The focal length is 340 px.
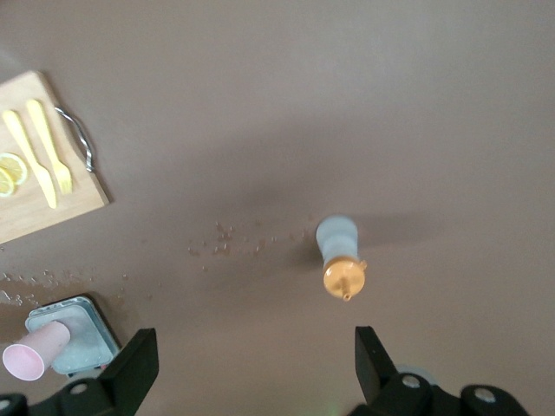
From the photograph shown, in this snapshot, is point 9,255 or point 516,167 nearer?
point 516,167

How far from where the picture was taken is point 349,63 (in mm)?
500

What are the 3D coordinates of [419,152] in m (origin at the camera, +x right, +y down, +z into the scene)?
(0.221, -0.091, 0.530)

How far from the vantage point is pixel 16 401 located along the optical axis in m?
0.096

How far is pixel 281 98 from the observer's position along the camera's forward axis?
0.525 meters

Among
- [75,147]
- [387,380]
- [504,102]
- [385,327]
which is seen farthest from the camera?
[385,327]

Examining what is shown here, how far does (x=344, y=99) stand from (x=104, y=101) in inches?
15.48

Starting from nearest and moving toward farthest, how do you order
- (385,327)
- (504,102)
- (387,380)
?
1. (387,380)
2. (504,102)
3. (385,327)

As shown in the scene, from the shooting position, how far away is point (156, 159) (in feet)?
1.890

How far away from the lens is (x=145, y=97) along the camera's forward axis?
545 millimetres

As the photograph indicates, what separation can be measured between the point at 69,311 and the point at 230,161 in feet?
1.435

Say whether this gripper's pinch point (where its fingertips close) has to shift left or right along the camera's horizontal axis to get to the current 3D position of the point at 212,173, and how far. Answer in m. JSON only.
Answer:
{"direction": "left", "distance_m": 0.105}

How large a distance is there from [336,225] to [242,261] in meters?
0.191

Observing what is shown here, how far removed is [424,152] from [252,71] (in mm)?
298

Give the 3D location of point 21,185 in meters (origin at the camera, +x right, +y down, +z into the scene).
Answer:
(-0.462, -0.042, 0.594)

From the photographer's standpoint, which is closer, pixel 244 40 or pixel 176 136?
pixel 244 40

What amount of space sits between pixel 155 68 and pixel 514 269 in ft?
2.257

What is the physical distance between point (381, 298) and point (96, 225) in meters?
0.548

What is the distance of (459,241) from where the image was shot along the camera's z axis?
569mm

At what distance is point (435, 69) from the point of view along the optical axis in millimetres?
491

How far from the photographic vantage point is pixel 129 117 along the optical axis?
21.96 inches

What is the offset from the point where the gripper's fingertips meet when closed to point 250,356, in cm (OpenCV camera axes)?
(-5.0, 24.4, 52.5)

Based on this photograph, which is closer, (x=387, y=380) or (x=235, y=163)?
(x=387, y=380)

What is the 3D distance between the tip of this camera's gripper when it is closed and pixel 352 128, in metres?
0.429

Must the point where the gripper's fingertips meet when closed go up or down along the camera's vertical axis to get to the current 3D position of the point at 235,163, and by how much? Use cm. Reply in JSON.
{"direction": "up", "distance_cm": 13.7}

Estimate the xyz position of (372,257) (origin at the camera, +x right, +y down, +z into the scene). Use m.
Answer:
(0.164, 0.086, 0.594)

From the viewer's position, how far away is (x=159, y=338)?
0.696m
